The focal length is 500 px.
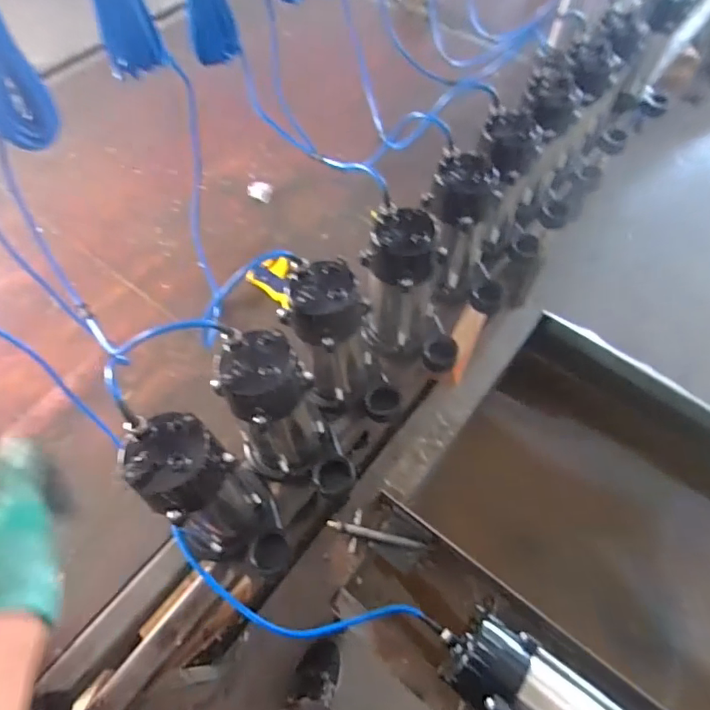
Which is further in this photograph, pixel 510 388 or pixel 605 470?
pixel 510 388

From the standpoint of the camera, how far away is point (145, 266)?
2.886ft

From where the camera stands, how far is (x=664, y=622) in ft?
2.599

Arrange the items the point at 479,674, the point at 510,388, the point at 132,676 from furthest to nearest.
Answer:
the point at 510,388, the point at 132,676, the point at 479,674

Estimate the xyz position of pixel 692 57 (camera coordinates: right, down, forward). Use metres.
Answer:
(1.392, -1.230, 2.054)

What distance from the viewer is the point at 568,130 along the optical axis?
83.1cm

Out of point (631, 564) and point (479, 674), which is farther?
point (631, 564)

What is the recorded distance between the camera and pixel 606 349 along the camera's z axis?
83.5 centimetres

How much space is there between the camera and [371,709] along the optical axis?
108.8 cm

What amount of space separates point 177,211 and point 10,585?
764 mm

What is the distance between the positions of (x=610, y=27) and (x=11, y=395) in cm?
118.8

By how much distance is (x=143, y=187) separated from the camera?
995 millimetres

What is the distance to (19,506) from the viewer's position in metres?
0.360

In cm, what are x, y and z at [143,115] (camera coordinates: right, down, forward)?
(-41.7, -47.4, 98.4)

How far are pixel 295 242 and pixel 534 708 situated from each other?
76.2 cm

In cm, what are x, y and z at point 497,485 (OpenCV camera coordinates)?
(29.4, 26.9, 102.8)

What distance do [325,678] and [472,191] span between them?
1139mm

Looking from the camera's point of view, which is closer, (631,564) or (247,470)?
(247,470)

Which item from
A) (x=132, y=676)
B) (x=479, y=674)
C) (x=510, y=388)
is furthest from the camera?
(x=510, y=388)

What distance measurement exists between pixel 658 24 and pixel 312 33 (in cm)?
75.8

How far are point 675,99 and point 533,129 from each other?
6.614 feet

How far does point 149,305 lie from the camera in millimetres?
835

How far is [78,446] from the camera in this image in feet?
2.429
